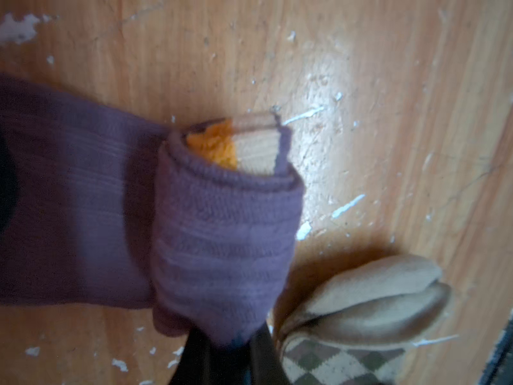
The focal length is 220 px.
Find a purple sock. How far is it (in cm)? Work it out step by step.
Position in the image: (72, 200)
Opposite edges: (83, 303), (111, 108)
Apparent size = sqrt((111 - 83)^2 + (303 - 108)^2) = 197 px
Actual size ≈ 8.9 cm
Distance = focal length * actual size / apparent size = 220 * 8.9 / 197 = 9.9 cm
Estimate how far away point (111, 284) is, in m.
0.104
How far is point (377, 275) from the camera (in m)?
0.099
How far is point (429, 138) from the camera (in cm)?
10.7
